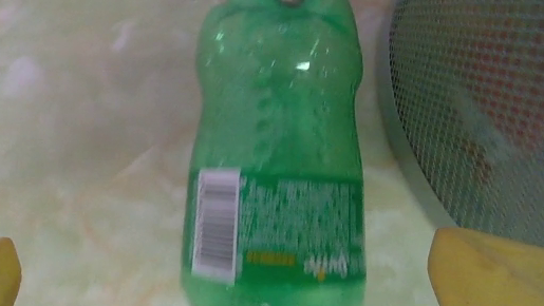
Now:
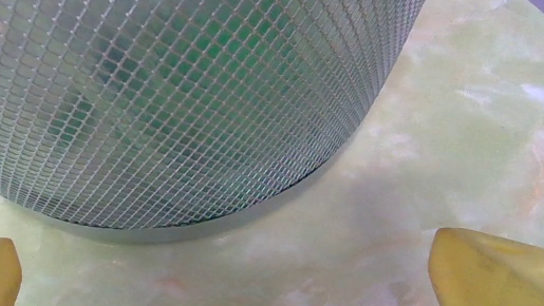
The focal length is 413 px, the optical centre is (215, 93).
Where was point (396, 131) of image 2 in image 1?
out of view
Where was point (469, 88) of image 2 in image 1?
out of view
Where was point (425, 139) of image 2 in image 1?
out of view
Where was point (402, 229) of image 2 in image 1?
out of view
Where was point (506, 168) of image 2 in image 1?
out of view
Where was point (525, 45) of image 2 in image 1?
out of view
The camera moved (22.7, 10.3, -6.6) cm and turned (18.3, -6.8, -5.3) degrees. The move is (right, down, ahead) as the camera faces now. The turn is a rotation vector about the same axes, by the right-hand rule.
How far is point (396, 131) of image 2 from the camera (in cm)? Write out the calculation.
In image 1: out of view, so can't triangulate
Depth by eye ≈ 18.3 cm
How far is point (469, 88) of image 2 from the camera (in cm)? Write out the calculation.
In image 1: out of view, so can't triangulate
Depth by eye ≈ 19.6 cm
